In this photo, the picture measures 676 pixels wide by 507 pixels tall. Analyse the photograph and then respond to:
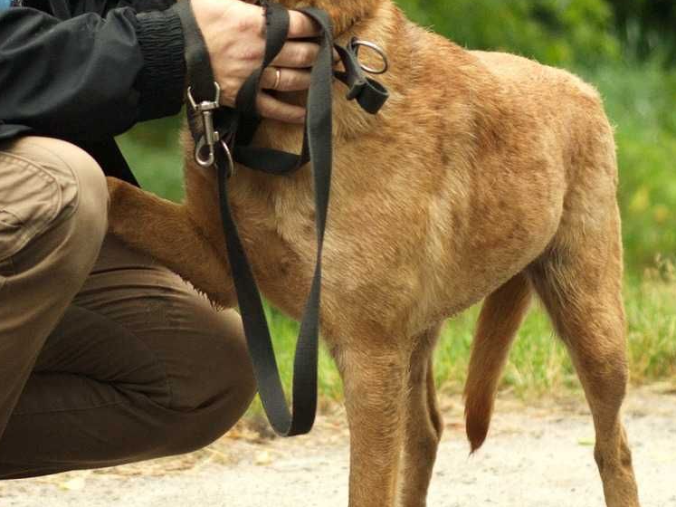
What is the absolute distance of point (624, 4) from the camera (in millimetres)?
25262

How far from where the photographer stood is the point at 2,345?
339 cm

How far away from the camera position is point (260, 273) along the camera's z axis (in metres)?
3.85

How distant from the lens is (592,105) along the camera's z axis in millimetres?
4317

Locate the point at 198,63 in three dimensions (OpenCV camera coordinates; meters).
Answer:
(-0.27, -0.37, 3.53)

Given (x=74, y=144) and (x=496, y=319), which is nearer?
(x=74, y=144)

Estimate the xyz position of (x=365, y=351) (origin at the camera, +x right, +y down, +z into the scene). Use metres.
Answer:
(0.05, 0.20, 3.68)

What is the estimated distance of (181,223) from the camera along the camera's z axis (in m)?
3.87

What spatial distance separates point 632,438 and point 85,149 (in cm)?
230

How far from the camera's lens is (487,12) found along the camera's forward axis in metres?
12.2

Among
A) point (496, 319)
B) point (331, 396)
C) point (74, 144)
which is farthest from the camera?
point (331, 396)

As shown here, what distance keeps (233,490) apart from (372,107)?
169cm

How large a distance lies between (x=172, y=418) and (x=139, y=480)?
116 cm

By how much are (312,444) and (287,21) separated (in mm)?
2163

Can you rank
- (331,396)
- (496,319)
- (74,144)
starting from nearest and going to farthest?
(74,144) < (496,319) < (331,396)

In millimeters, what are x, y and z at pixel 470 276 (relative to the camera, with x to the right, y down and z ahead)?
(282, 48, 3935)

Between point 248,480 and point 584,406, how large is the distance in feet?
4.52

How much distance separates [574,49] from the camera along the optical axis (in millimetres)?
15025

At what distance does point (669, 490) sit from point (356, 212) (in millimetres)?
1737

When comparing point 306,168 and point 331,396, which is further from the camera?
point 331,396

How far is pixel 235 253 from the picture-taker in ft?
12.2

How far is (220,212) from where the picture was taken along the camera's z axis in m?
3.77
